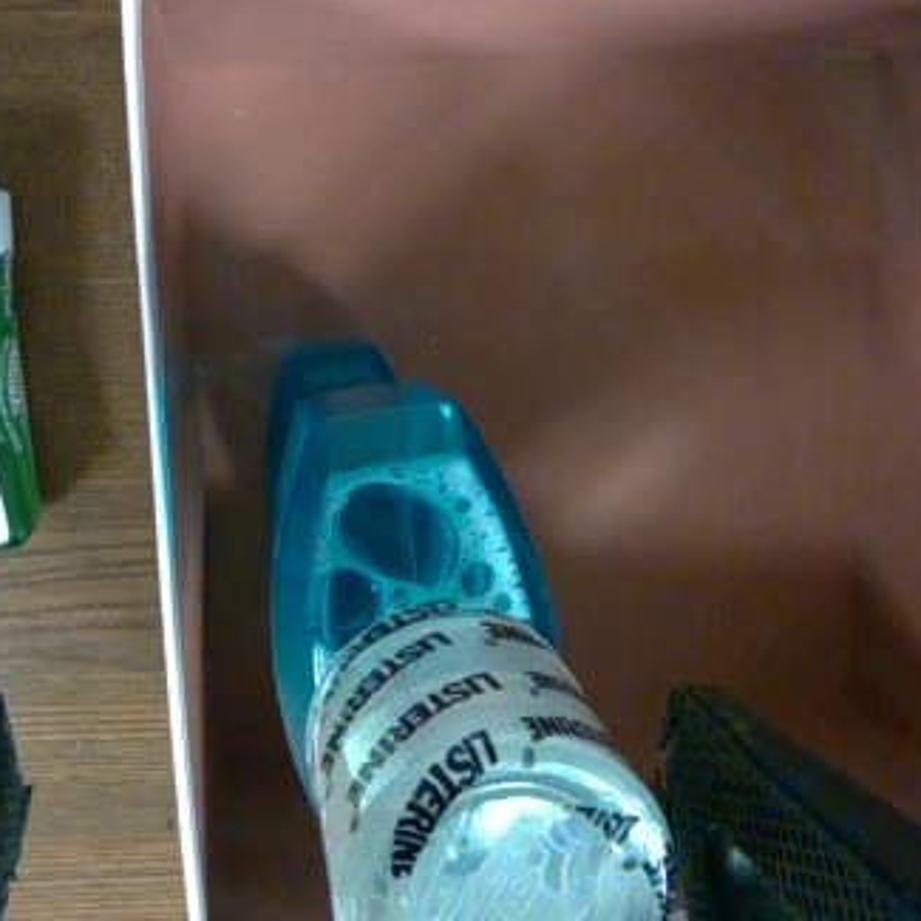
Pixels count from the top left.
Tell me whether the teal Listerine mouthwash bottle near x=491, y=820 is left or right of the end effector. right
